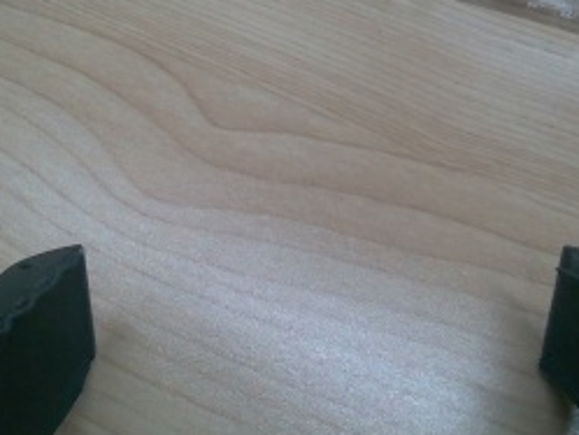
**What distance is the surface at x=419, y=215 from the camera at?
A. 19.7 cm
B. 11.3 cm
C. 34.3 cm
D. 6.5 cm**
B. 11.3 cm

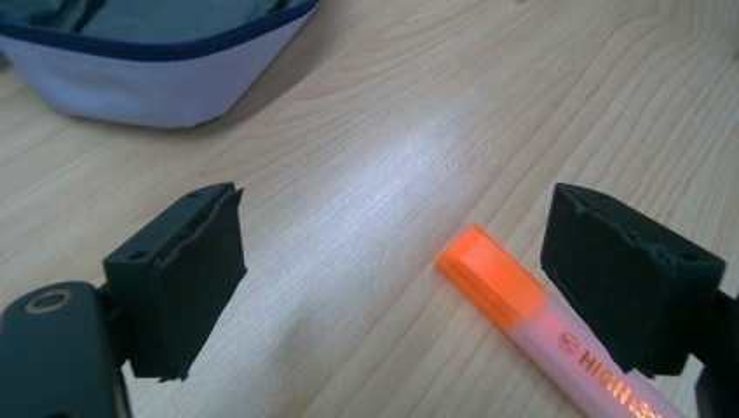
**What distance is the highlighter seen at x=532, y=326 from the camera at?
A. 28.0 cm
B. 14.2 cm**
B. 14.2 cm

